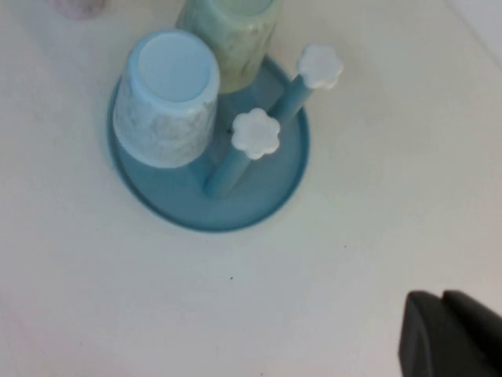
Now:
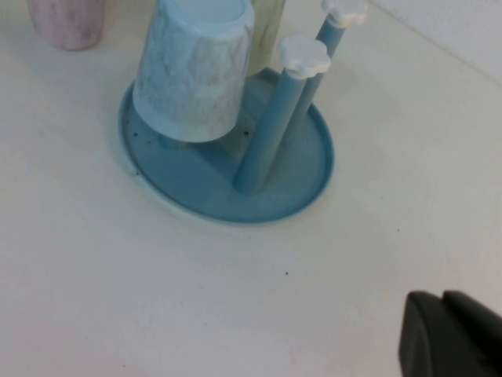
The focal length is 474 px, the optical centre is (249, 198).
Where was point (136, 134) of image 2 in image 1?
hidden
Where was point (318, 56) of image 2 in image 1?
[267, 141]
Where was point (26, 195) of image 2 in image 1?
[17, 181]
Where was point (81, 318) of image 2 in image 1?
[52, 298]
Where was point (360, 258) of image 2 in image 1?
[303, 269]
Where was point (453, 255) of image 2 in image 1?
[391, 275]
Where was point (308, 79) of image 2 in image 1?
[281, 117]
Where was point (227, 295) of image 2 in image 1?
[176, 292]
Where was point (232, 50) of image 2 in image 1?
[190, 122]
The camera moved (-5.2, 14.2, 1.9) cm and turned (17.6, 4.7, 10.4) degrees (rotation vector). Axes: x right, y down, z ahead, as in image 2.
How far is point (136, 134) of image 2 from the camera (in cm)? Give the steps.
Same point in image 1: hidden, so can't triangulate
Depth: about 39.3 cm
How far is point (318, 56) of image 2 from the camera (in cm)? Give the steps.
Same point in image 1: (267, 141)
Lens distortion: small
With the camera's turn undone = (267, 141) rotated by (-17.6, -4.7, -10.4) degrees = (231, 288)
Parallax in y = 288 - 56 = 232 px
Pixels from centre = 288 - 198 = 90 px
Depth = (focal length * move down - pixels from centre * move ahead) / parallax = (474 * 14.2 - 90 * 1.9) / 232 = (6730.8 - 171) / 232 = 6559.8 / 232 = 28.3 cm
